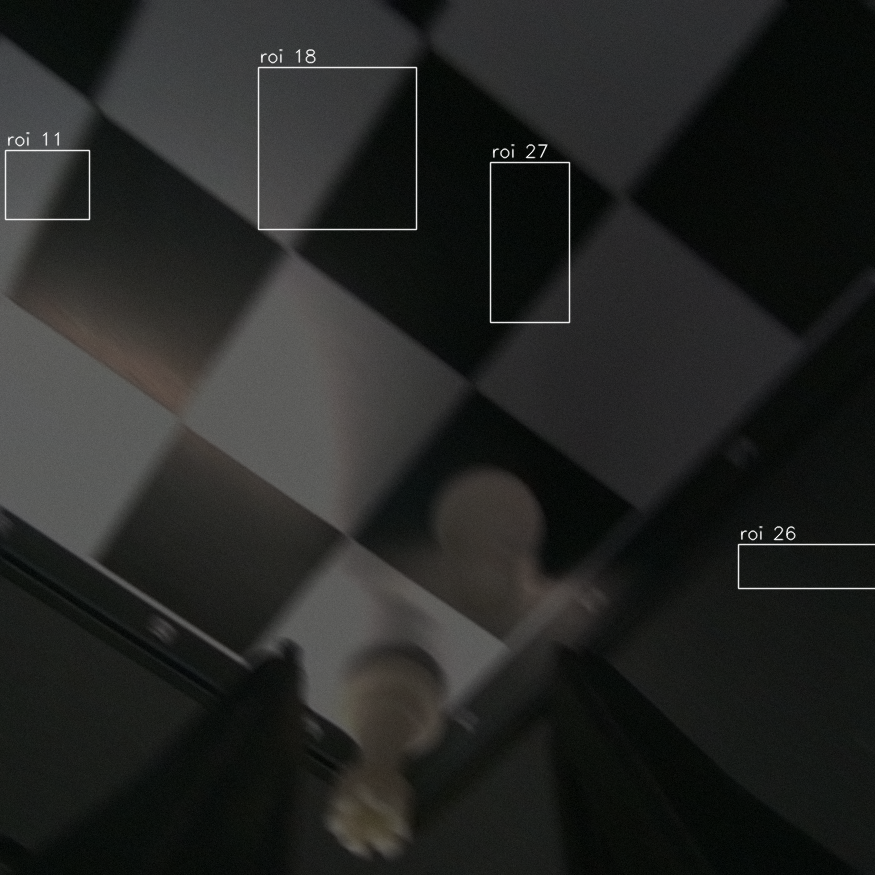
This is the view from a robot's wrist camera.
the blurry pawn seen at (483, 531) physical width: 15 millimetres
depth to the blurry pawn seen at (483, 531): 97 millimetres
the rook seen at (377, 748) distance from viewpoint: 106 millimetres
